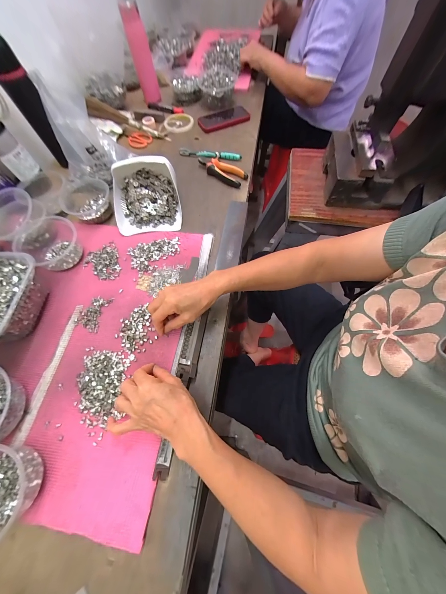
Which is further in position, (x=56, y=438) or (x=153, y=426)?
(x=56, y=438)

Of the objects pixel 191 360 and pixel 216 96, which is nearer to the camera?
pixel 191 360

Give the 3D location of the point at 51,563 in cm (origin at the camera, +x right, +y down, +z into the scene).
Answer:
(-22.3, 34.7, 27.0)

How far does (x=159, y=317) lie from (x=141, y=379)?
0.315 feet

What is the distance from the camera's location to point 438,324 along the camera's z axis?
0.202 metres

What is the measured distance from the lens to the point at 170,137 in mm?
671

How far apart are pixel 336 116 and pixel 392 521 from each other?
4.097 ft

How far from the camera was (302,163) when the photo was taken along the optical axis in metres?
0.655

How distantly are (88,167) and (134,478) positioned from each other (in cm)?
67.1

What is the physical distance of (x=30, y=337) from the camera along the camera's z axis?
392 mm

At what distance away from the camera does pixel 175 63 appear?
2.879 feet

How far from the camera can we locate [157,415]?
0.894 ft

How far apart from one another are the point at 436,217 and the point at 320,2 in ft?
3.186

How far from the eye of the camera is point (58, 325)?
40.7 centimetres

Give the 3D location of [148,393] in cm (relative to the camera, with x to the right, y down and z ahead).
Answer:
(-10.0, 12.9, 27.8)

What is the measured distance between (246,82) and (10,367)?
115.3 cm

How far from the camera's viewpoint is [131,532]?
10.80 inches

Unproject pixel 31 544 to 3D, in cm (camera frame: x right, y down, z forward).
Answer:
(-25.8, 33.4, 28.0)

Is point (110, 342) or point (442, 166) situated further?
point (442, 166)

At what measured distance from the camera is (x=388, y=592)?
0.542 feet

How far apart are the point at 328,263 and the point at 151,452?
41.7cm

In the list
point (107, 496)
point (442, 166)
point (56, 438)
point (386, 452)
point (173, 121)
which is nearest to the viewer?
point (386, 452)

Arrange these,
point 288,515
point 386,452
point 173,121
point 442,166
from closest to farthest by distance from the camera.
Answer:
point 386,452, point 288,515, point 442,166, point 173,121
